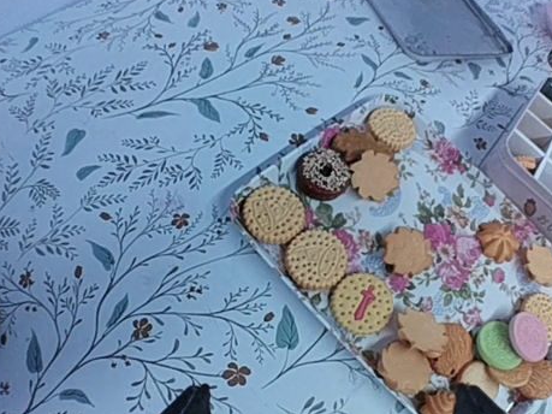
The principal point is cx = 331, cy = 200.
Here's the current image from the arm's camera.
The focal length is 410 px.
1. Report the 3D vector pointing from the gripper's fingertips to the dotted round cookie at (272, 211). Axes: x right, y up, z backward. Units: mm.
(-47, 43, -222)
